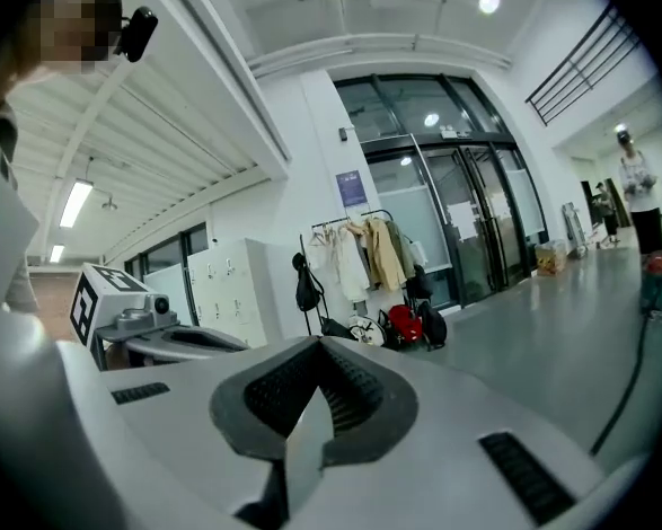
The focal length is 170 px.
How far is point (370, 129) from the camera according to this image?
2.35 m

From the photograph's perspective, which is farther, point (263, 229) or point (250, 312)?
point (263, 229)

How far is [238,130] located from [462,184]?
10.383 feet

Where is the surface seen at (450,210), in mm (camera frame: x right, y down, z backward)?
(1842, -810, -2259)

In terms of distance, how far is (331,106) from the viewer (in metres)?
2.02

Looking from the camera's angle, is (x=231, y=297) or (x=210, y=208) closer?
(x=231, y=297)

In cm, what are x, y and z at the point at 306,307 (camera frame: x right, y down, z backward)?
(-26.5, 45.9, -180.8)

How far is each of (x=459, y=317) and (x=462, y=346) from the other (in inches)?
29.43

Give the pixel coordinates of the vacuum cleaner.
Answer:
(652, 282)

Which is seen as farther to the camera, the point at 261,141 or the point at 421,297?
the point at 421,297

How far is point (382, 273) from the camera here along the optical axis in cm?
160.7

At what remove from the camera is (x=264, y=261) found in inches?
80.04

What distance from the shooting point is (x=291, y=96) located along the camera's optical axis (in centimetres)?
204.5

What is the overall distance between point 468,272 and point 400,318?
1.54 metres

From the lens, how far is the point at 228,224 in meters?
2.17

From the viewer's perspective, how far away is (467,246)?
7.395ft

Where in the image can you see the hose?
(629,389)

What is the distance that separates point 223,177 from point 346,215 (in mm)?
1843

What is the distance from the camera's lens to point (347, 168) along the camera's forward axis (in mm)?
2030
